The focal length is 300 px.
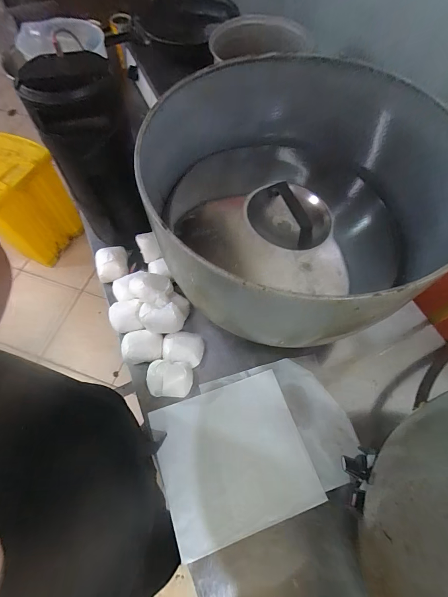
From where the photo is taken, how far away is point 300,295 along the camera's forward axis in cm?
30.9

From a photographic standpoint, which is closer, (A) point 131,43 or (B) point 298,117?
(B) point 298,117

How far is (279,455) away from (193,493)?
17.1 centimetres

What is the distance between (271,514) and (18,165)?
58.93 inches

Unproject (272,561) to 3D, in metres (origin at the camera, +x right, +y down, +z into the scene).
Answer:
(0.083, 0.448, 0.508)

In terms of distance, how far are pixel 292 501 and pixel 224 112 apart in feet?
2.36

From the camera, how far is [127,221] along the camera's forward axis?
2.165 feet

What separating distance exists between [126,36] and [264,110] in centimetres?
51.2

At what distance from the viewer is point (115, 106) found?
45.4 cm

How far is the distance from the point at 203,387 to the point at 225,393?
0.05 meters

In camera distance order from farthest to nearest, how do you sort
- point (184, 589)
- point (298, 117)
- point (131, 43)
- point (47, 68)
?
point (184, 589)
point (131, 43)
point (298, 117)
point (47, 68)

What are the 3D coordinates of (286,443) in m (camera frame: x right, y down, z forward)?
(0.117, 0.274, 0.564)

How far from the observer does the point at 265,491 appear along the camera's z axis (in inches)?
21.20

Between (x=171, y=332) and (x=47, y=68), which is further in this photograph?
(x=171, y=332)

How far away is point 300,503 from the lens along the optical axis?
52.5 centimetres

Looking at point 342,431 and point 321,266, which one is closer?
point 321,266

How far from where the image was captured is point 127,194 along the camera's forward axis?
58.3 cm

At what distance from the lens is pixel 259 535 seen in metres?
0.53

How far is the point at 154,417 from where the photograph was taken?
0.59 meters

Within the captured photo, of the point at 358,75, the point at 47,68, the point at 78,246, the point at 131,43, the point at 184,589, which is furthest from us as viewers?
the point at 78,246

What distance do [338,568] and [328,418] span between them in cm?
23.3

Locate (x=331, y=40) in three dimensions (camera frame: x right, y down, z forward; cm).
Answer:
(27.4, -66.0, 76.5)

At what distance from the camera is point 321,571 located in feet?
1.64
